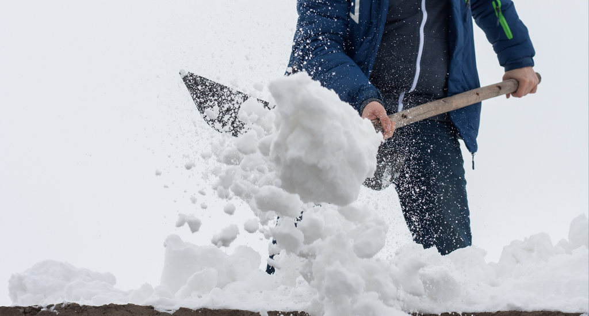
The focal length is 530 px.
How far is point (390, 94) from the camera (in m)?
1.53
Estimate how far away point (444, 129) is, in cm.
158.3
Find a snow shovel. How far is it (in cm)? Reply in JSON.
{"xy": [230, 103], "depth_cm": 160.0}
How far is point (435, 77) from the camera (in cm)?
154.4
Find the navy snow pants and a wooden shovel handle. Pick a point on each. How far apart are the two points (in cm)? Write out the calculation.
Navy snow pants: at (428, 183), depth ~ 150.9 cm
Wooden shovel handle: at (450, 103), depth ~ 149.9 cm
Gap in the image plane ~ 23.7 cm
Depth gap = 150.9 - 149.9 = 1.0 cm
Distance = sqrt(gap in the image plane**2 + depth gap**2) = sqrt(23.7**2 + 1.0**2) = 23.7 cm
